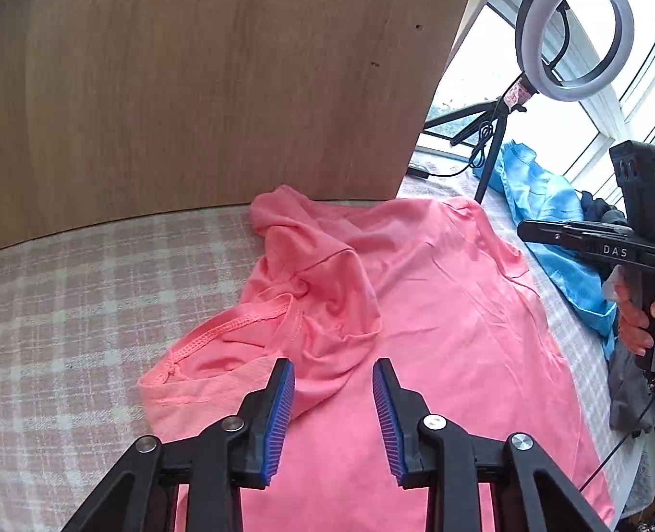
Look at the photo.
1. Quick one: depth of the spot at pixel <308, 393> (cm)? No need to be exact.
17 cm
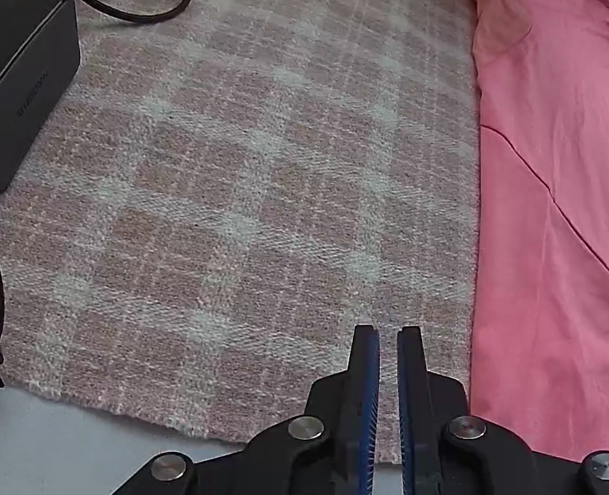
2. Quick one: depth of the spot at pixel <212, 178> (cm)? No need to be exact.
18 cm
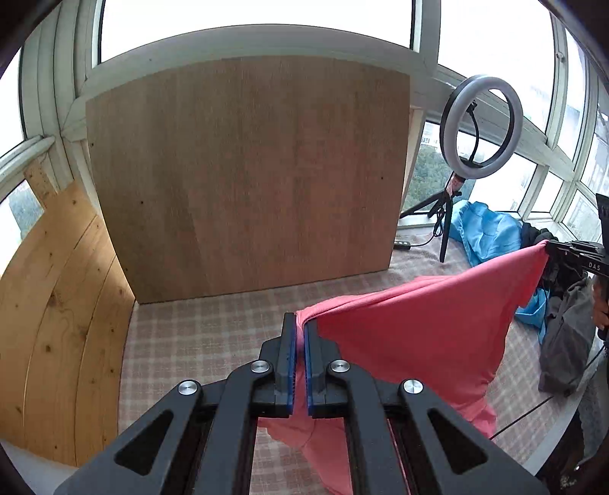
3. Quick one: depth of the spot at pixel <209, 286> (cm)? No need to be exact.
44 cm
